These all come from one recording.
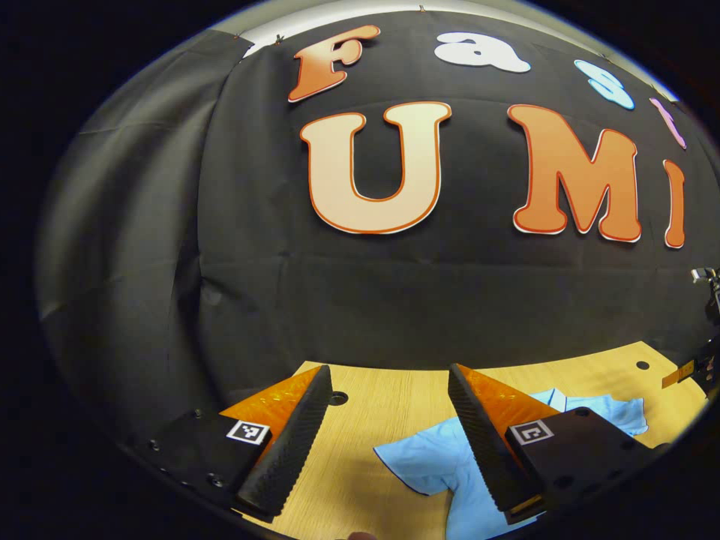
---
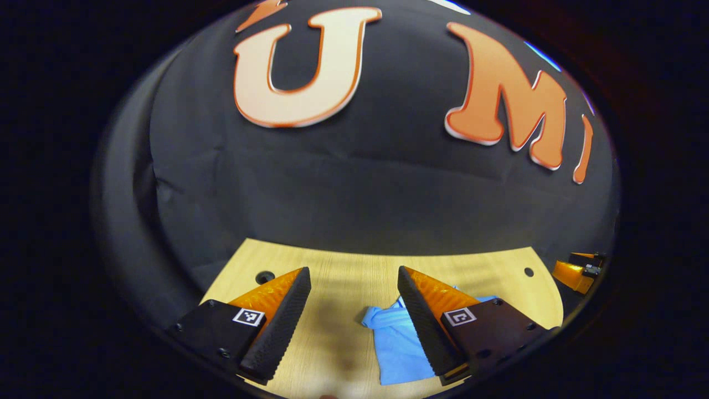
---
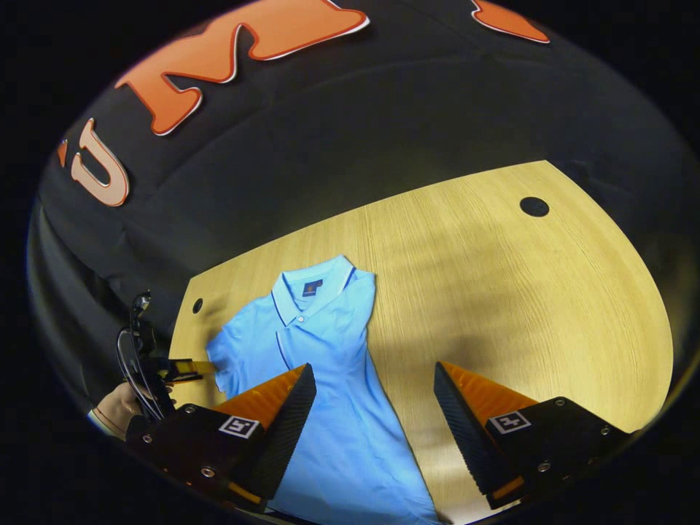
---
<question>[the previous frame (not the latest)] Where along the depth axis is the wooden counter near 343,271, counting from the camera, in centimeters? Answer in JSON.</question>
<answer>{"value_cm": 45}</answer>
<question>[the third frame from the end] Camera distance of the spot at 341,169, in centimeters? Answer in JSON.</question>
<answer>{"value_cm": 47}</answer>
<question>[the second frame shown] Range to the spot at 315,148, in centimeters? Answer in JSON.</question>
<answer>{"value_cm": 32}</answer>
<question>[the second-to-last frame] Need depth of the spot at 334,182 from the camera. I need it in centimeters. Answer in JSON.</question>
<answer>{"value_cm": 36}</answer>
